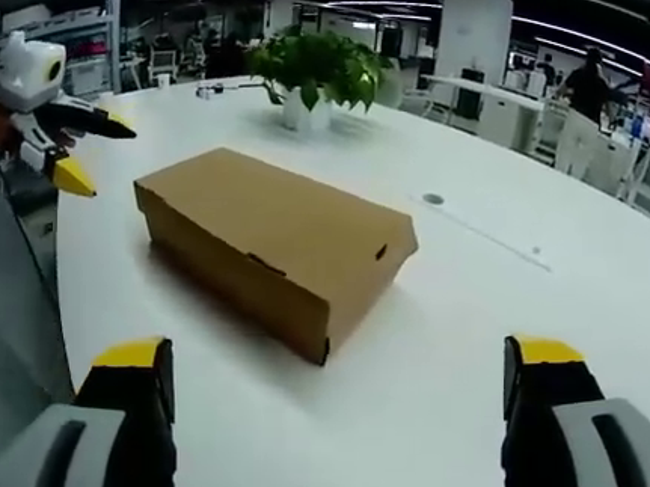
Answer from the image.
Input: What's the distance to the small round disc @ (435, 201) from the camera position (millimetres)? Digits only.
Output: 547
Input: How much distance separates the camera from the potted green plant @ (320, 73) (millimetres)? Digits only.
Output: 684
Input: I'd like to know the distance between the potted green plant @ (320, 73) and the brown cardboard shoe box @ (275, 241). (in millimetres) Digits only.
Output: 582
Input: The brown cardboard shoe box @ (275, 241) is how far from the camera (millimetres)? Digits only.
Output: 268
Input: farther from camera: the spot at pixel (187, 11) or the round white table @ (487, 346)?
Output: spot at pixel (187, 11)
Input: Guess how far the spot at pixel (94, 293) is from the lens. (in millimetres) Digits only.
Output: 304
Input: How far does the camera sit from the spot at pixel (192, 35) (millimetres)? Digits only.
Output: 4987
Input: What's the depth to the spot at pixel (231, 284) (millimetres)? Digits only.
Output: 292
